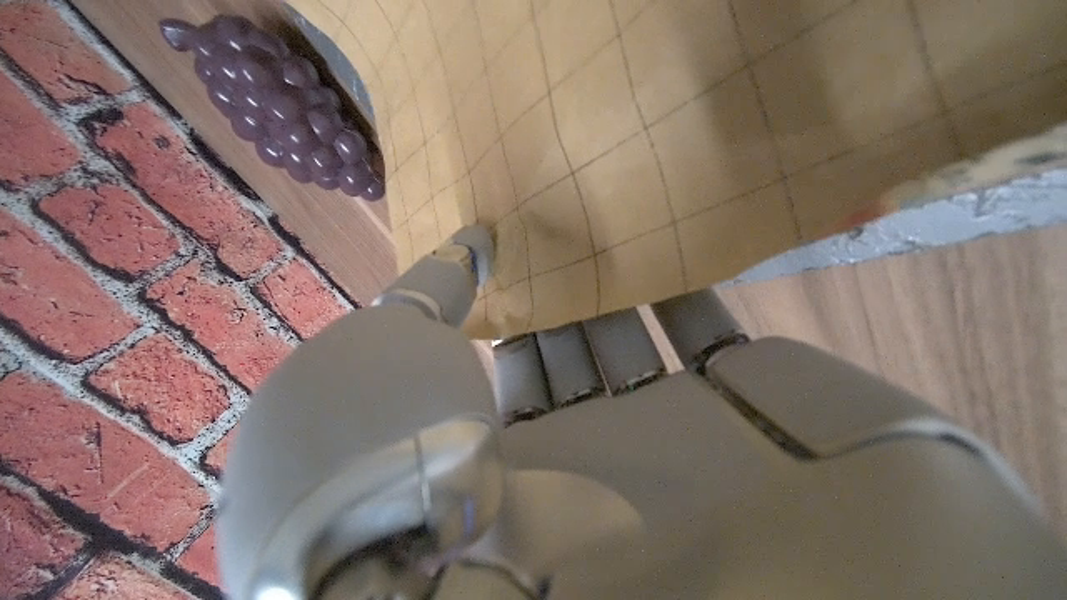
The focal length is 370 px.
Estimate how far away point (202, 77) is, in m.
0.21
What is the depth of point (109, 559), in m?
0.32
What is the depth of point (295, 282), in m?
0.43
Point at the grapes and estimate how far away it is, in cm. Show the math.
Location: (285, 109)
Edges: (238, 137), (316, 70)
Apparent size = sqrt((316 - 238)^2 + (137 - 70)^2) = 103 px
Physical size: about 6.2 cm
Distance = focal length * physical size / apparent size = 370 * 6.2 / 103 = 22.3 cm
